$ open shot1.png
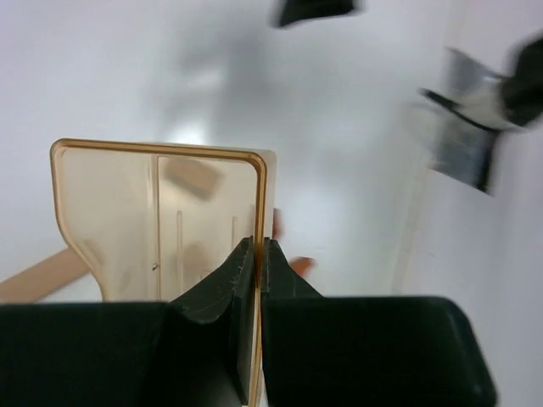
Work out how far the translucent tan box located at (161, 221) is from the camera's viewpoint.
about 0.183 metres

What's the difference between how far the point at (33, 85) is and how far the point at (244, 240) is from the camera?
about 0.199 metres

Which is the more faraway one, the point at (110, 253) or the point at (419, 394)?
the point at (110, 253)

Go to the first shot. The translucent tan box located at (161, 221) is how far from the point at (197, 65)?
about 0.276 metres

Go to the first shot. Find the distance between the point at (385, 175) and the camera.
about 0.467 metres

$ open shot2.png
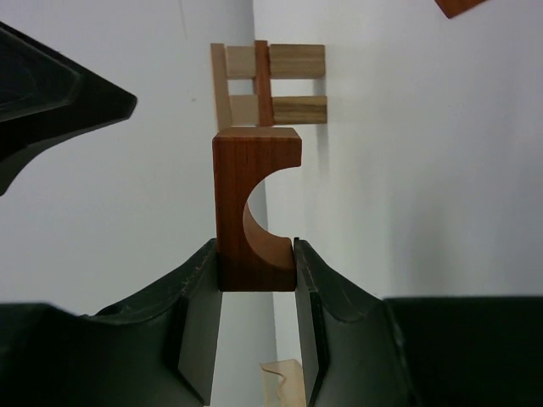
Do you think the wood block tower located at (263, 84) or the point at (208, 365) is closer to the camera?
the point at (208, 365)

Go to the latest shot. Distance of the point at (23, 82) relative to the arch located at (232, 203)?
about 0.096 metres

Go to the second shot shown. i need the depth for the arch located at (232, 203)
about 0.115 metres

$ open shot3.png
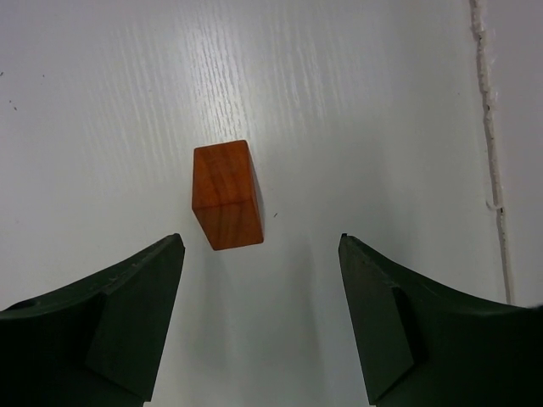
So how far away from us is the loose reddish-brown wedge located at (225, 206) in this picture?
about 0.158 metres

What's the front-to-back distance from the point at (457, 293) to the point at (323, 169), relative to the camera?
about 0.098 metres

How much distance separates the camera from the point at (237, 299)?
about 0.192 metres

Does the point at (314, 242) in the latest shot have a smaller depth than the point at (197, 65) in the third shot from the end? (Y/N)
Y

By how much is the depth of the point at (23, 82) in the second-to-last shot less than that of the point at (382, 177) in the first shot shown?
0.338 metres

